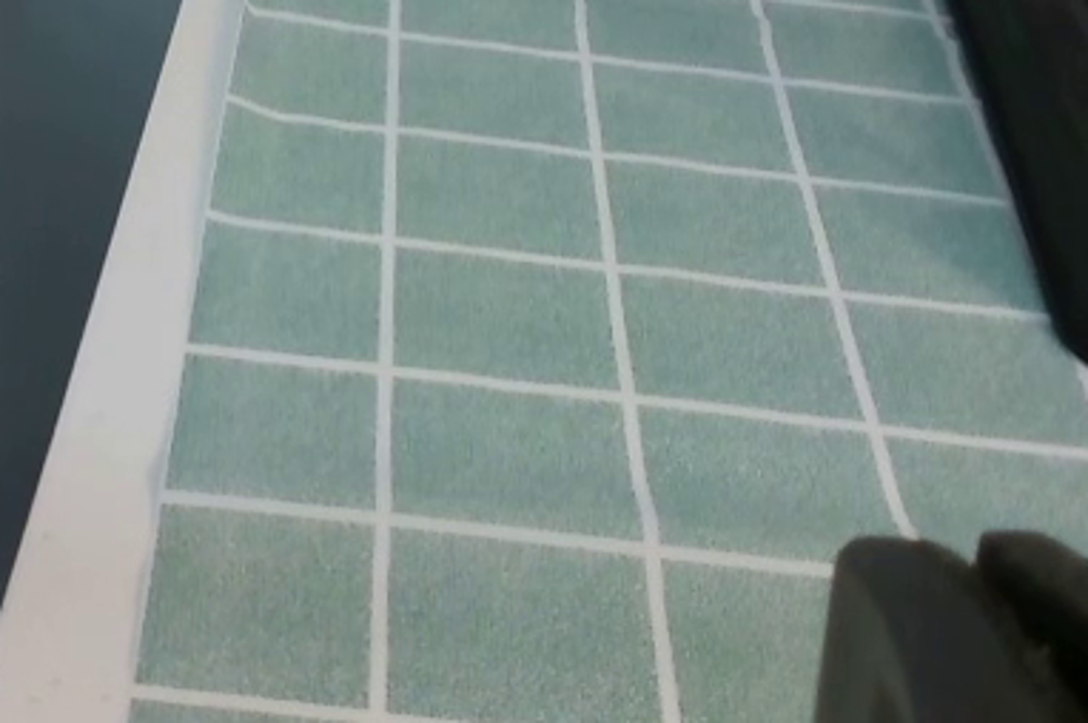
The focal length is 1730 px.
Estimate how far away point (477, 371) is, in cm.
37.4
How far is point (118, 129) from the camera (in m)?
0.743
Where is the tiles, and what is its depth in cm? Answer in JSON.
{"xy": [528, 237], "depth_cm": 41.1}
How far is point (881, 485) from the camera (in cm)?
35.9
